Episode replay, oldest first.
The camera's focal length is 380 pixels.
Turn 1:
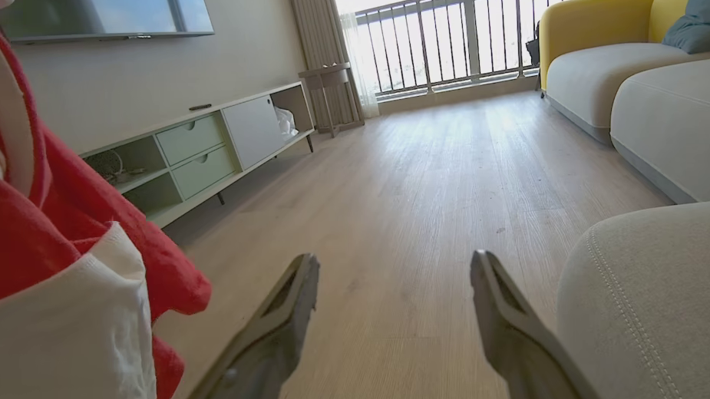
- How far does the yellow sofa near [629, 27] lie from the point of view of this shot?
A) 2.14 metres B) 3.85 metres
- A
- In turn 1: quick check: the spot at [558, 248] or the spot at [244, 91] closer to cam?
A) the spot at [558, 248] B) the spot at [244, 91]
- A
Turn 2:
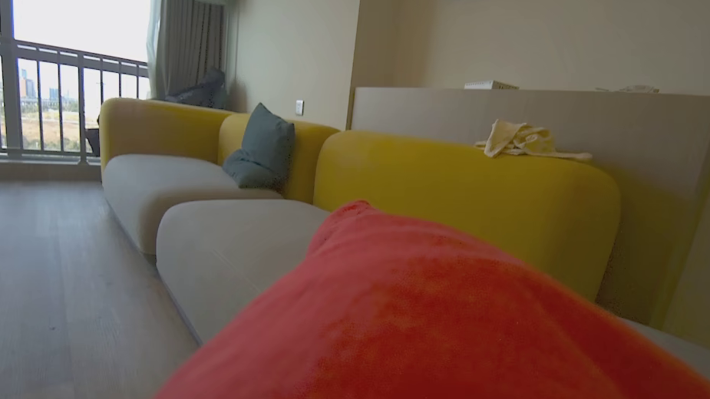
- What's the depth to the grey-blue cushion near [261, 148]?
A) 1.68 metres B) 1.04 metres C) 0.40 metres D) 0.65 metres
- A
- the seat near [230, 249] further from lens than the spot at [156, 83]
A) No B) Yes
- A
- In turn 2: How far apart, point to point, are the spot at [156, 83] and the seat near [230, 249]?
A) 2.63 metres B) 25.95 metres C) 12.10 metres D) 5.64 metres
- A
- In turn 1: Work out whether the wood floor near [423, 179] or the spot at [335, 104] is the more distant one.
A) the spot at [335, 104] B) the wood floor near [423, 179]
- A
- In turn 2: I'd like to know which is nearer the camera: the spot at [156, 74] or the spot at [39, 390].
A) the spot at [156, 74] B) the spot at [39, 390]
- B
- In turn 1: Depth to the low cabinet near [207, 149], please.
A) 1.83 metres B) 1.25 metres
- A
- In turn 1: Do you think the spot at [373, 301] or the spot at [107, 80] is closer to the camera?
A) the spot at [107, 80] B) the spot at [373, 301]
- B
